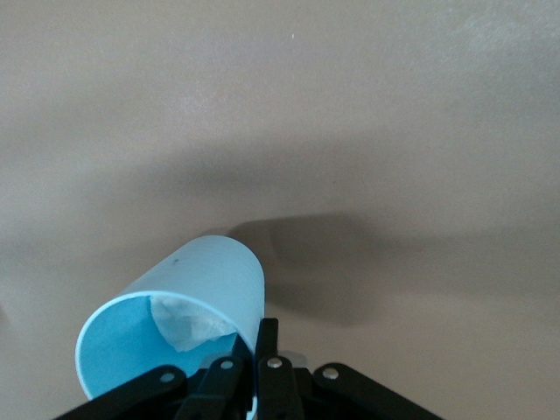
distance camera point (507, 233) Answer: 18 cm
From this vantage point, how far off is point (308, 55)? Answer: 17 cm
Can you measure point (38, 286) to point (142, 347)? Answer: 17 cm
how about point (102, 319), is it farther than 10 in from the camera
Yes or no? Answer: no
